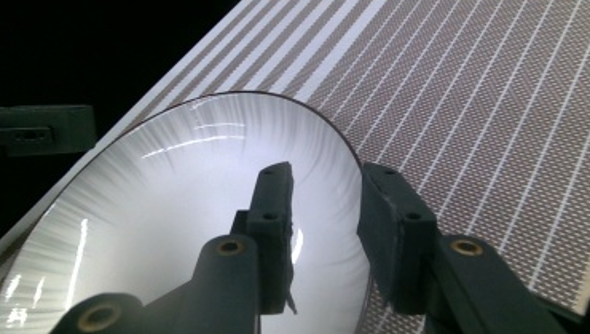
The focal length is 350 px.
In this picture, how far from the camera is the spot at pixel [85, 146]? around 19.2 cm
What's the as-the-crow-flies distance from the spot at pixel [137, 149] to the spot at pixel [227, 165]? around 6.1 cm
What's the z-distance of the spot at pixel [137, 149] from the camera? around 20.2 cm
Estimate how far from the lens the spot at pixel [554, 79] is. around 16.8 cm
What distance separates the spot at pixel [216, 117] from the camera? around 19.2 cm
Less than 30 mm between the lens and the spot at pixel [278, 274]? no
